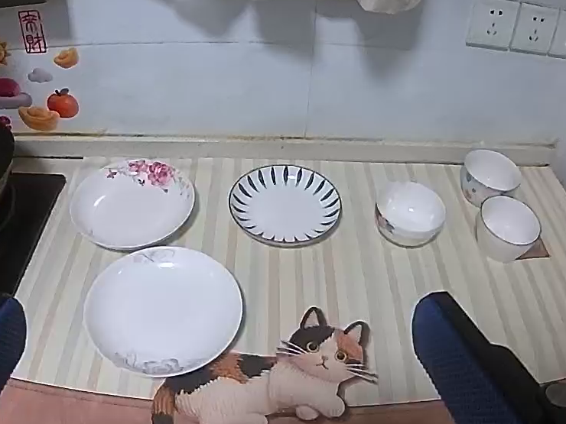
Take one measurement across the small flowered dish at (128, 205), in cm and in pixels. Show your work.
Physical span ≈ 20.6 cm
Edge pixels: (72, 220), (193, 188)
Span in the image = sqrt((193 - 72)^2 + (220 - 188)^2) = 125 px
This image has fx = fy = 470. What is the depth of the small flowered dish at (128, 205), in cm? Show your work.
Depth = focal length * physical span / span in the image = 470 * 20.6 / 125 = 77.5 cm
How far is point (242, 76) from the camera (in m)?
0.750
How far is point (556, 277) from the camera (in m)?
0.585
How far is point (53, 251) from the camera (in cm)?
67.9
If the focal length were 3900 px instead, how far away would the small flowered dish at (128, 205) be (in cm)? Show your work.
Depth = focal length * physical span / span in the image = 3900 * 20.6 / 125 = 642.7 cm
